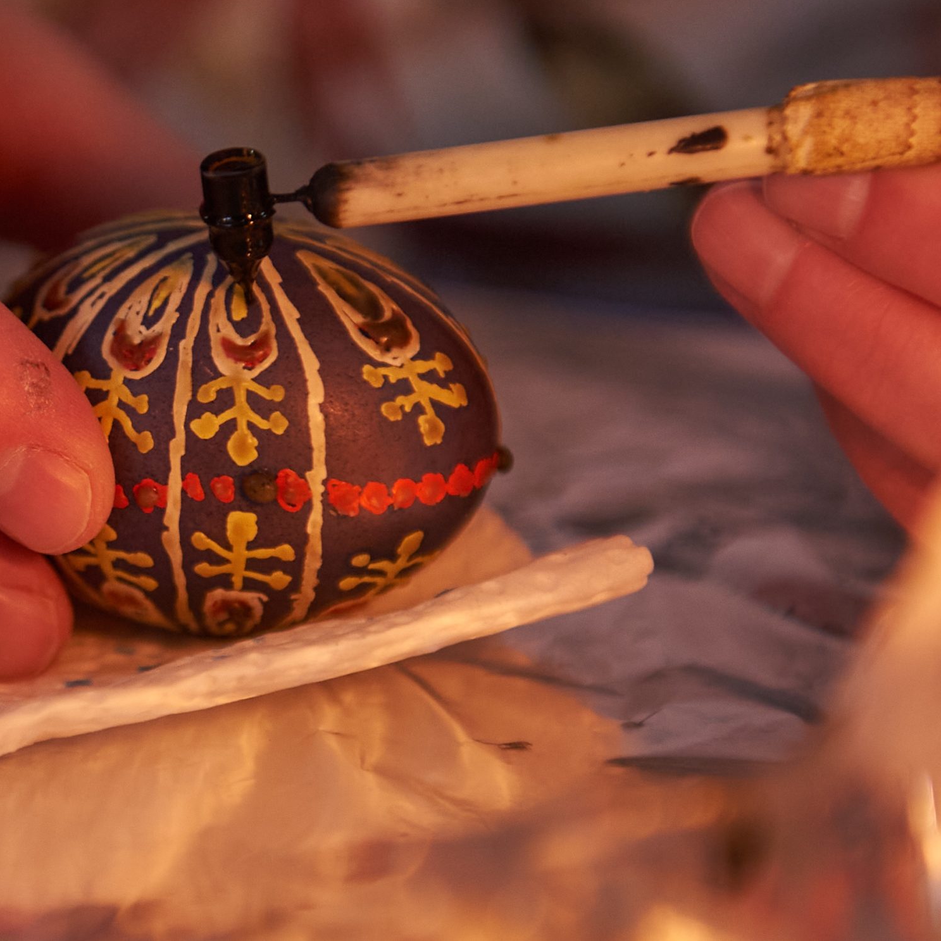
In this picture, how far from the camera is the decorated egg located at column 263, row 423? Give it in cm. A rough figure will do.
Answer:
roughly 18 cm
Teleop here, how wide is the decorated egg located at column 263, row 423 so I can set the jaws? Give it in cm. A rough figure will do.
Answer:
roughly 4 cm
